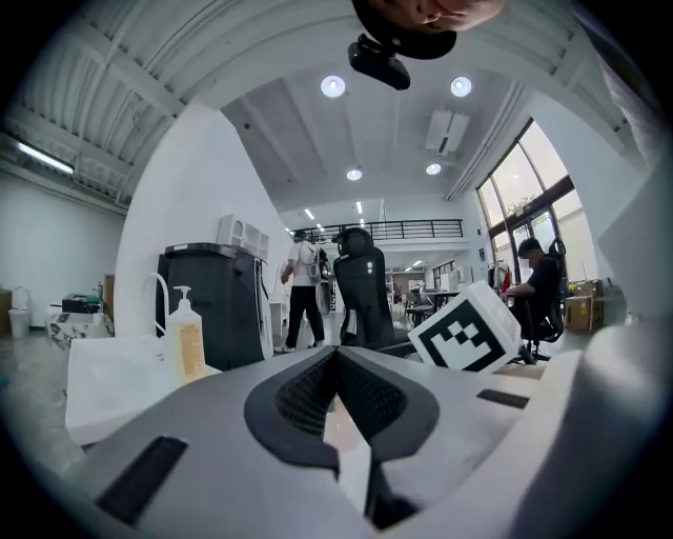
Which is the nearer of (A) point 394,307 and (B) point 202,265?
(B) point 202,265

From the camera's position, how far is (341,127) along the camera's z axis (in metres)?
3.770

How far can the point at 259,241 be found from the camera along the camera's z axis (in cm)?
260.8

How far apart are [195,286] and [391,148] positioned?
604.6 cm

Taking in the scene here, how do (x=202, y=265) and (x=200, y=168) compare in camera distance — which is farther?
(x=200, y=168)

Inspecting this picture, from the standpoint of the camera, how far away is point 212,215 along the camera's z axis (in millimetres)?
1799

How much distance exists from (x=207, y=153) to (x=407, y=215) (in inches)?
236.76

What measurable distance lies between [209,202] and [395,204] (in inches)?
228.13

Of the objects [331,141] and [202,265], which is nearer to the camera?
[202,265]

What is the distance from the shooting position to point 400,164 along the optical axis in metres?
4.849

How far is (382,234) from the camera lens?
18.753 feet

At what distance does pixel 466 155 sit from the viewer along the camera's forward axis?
344.1 centimetres

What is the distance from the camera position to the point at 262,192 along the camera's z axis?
9.558ft

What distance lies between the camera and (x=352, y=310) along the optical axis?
99.3 cm

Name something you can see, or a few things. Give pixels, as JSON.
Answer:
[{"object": "orange soap dispenser", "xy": [186, 337]}]

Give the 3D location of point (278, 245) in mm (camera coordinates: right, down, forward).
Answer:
(-1322, -551, 3550)

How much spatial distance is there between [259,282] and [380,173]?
242.55 inches

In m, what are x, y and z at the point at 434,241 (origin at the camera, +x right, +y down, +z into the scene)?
(3.594, -1.005, 5.125)
